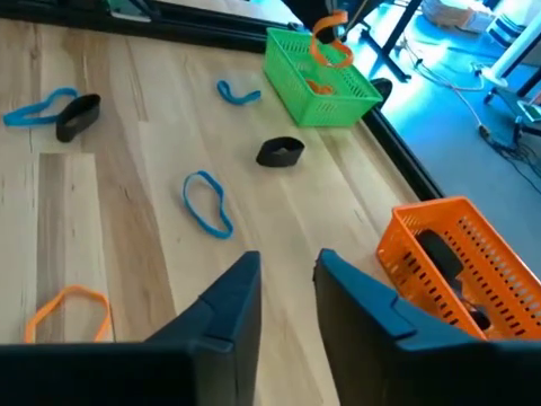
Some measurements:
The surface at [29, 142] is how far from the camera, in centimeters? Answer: 31.1 cm
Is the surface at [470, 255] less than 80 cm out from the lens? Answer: Yes
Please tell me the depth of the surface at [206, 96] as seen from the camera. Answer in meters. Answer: 0.443 m
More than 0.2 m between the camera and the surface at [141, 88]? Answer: Yes
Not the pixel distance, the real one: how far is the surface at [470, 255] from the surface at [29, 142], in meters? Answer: 0.433 m
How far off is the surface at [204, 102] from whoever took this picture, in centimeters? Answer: 43.4 cm
